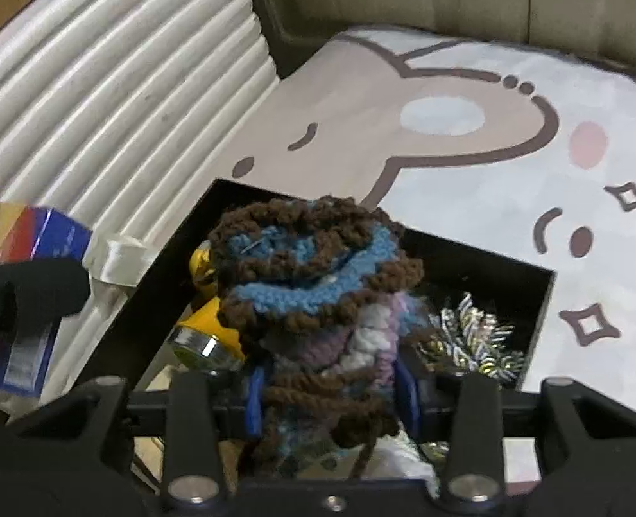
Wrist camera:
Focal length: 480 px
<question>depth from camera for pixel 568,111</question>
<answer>roughly 31.7 cm</answer>
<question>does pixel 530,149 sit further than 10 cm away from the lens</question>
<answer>yep</answer>
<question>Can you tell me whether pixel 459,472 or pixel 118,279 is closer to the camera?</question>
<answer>pixel 459,472</answer>
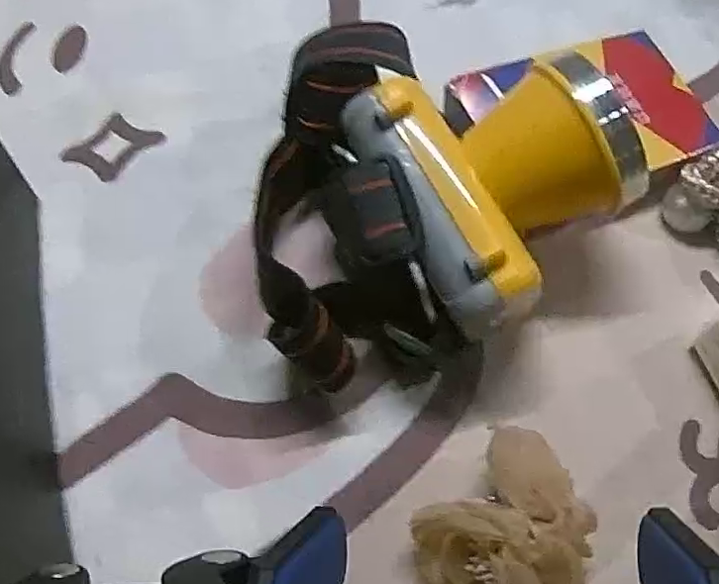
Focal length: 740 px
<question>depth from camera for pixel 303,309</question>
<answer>roughly 18.9 cm</answer>
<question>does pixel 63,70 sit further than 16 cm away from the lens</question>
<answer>yep</answer>
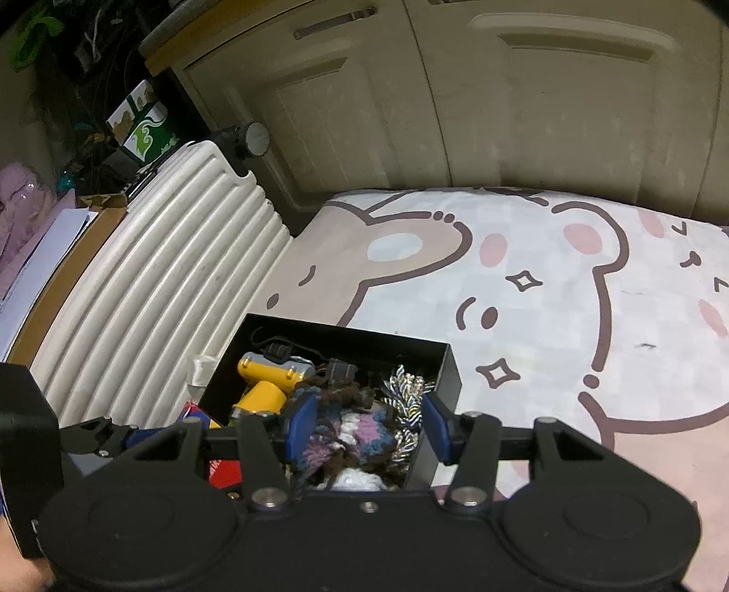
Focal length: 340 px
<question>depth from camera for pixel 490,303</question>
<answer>roughly 30.6 cm</answer>
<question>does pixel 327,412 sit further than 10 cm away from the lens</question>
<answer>yep</answer>
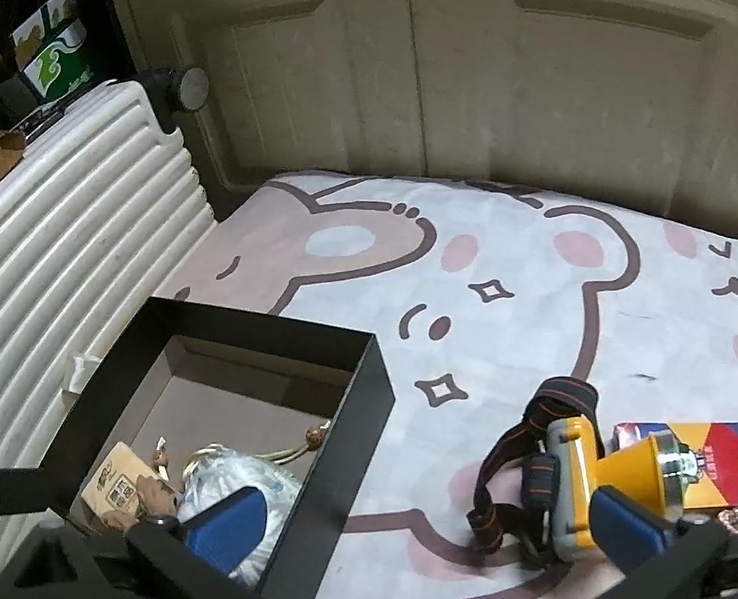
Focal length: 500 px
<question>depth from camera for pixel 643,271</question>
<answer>roughly 37.8 cm</answer>
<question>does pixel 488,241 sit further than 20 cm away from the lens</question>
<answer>yep</answer>
